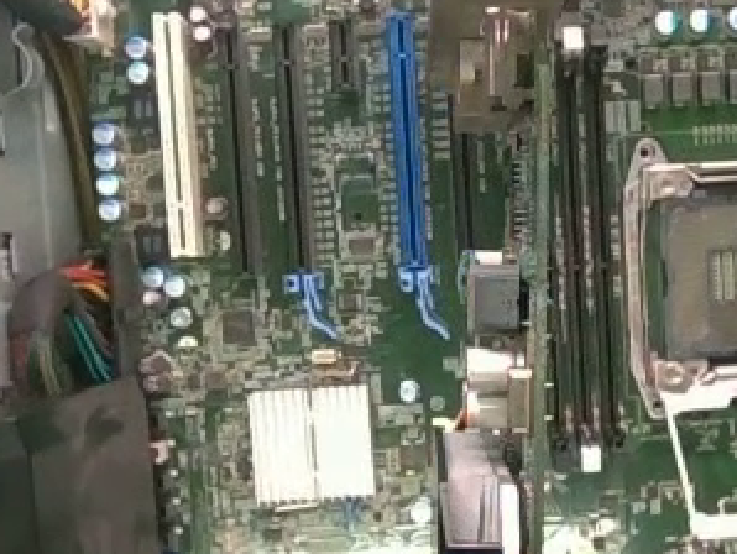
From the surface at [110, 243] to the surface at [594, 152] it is 17.7 cm.
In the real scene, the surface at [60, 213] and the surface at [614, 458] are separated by 21.8 cm, point to point.
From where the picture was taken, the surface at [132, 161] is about 36.3 cm away.
